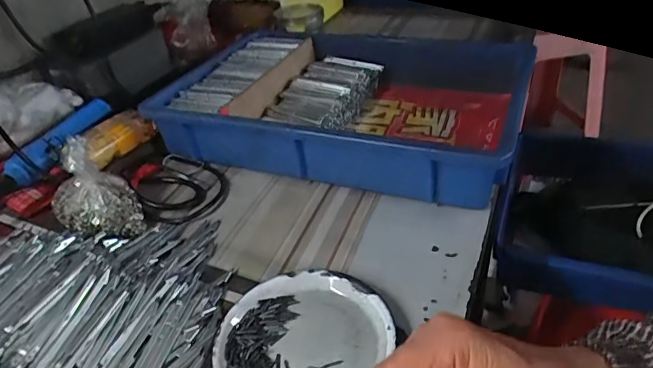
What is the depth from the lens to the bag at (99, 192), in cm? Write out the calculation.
Opposite edges: (62, 148), (143, 232)
Actual size across the line of sight ≈ 12.3 cm
Apparent size = √((143 - 62)² + (232 - 148)²) = 117 px
Focal length ≈ 470 px
Distance from the camera = focal length × actual size / apparent size = 470 × 12.3 / 117 = 49.4 cm
